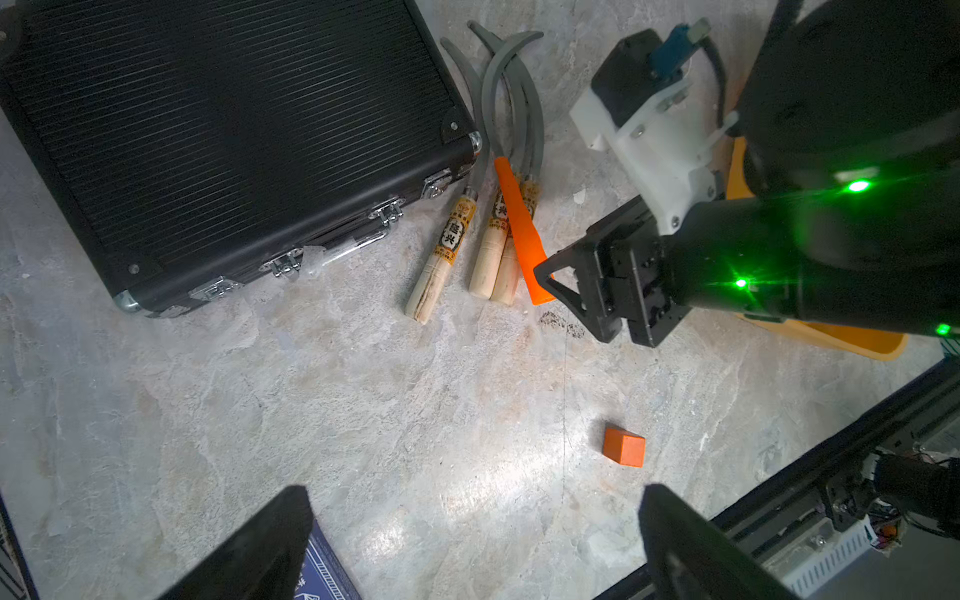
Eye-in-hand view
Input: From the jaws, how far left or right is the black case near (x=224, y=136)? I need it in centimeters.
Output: Best guess: 18.3 centimeters left.
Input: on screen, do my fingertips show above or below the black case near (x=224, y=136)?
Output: In the frame, the fingertips are below the black case near (x=224, y=136).
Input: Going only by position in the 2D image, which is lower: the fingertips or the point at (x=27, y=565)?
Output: The point at (x=27, y=565) is lower in the 2D image.
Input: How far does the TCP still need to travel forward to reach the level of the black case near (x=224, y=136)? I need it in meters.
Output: Approx. 0.211 meters.
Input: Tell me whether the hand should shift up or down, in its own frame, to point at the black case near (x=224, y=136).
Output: You'd move up.
